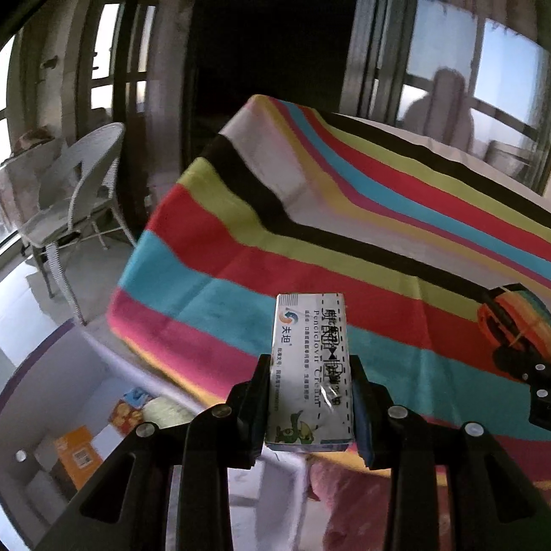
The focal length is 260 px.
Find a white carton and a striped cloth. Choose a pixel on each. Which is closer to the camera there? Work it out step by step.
White carton: pixel (310, 383), depth ≈ 9.7 cm
Striped cloth: pixel (301, 199), depth ≈ 38.1 cm
Compare the depths: 9.7 < 38.1
Answer: white carton
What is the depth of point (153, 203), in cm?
122.9
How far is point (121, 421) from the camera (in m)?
0.218
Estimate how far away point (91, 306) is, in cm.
91.2
